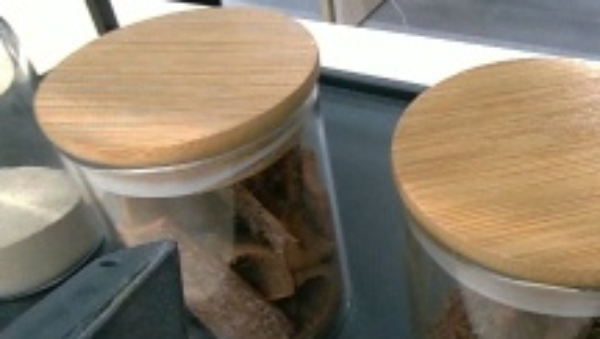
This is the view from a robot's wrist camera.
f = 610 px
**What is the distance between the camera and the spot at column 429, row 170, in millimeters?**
It's about 113 mm away.

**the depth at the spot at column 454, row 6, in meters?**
I'd estimate 1.886 m.

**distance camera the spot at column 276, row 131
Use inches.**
Roughly 5.4 in.

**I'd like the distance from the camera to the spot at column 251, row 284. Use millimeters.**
About 161 mm.

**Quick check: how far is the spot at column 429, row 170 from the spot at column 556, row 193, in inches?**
That's roughly 0.9 in.

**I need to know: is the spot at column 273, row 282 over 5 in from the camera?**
yes

